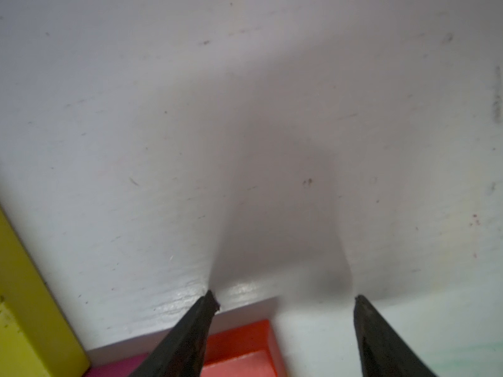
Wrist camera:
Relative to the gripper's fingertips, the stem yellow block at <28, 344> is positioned 9.8cm left, 0.0cm down and 1.5cm back.
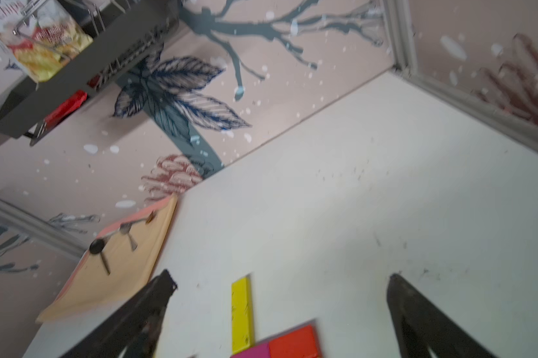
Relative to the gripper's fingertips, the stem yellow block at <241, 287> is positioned 4.8cm left, 22.3cm down and 15.8cm forward.
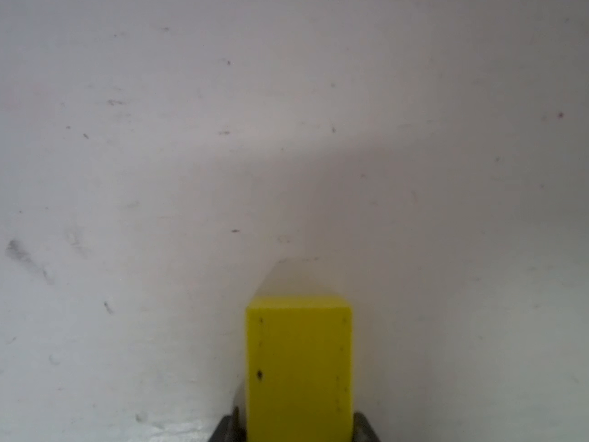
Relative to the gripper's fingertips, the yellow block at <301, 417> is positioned 0.3cm right, 2.3cm up and 1.3cm back.
